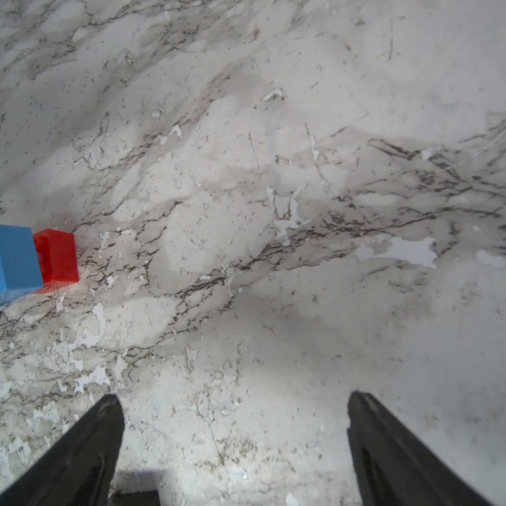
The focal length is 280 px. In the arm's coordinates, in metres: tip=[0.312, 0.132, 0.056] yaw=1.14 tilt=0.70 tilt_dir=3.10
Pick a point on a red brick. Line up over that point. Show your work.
Red brick: pixel (58, 258)
Going straight down, the gripper lands at: (261, 377)
Gap right in the image ≈ -0.122 m
Gap up in the image ≈ 0.059 m
Image right, in the arm's axes = (cos(yaw), sin(yaw)) = (cos(1.14), sin(1.14)) = (0.418, 0.909)
Image up, in the arm's axes = (-sin(yaw), cos(yaw)) = (-0.909, 0.418)
Move = gap right × image right + gap up × image up = -0.122 × (0.418, 0.909) + 0.059 × (-0.909, 0.418) = (-0.105, -0.086) m
Goal = tip + move = (0.312, 0.132) + (-0.105, -0.086) = (0.207, 0.046) m
Length of the move = √((-0.105)² + (-0.086)²) = 0.136 m
Lined up to begin with (within 0.02 m)? 0.136 ≥ 0.02, so no
